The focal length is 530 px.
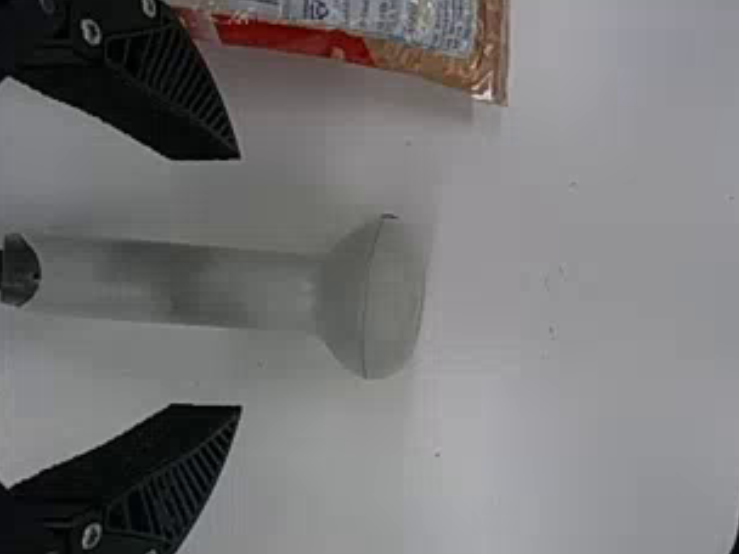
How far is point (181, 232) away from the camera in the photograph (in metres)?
0.24

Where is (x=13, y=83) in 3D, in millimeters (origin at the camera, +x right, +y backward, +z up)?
(-137, -218, 75)

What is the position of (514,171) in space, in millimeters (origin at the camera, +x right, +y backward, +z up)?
(83, -295, 61)

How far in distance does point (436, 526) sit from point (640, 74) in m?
0.30

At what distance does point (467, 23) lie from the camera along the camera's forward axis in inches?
9.54

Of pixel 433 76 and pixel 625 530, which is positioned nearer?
pixel 433 76

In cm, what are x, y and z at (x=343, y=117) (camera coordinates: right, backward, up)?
(-1.2, -26.0, 7.8)

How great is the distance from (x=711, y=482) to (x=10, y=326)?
44.9cm

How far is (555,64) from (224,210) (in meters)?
0.20

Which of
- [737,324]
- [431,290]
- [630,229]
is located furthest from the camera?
[737,324]

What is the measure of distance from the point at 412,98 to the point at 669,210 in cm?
19.9

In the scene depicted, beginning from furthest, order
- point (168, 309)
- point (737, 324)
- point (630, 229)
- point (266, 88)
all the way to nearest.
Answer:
point (737, 324) > point (630, 229) > point (266, 88) > point (168, 309)

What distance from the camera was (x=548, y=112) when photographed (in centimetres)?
30.0

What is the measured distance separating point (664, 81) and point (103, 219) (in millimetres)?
338

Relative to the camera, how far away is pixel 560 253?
12.21 inches

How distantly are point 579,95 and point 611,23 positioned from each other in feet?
0.17

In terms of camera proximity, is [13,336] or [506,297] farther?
[506,297]

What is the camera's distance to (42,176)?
0.728ft

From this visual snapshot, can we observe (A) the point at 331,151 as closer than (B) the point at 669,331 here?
Yes

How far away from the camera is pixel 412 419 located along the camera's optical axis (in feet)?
0.93

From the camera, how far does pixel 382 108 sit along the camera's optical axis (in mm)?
267

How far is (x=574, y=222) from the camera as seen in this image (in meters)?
0.31

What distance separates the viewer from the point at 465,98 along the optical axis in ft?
0.92
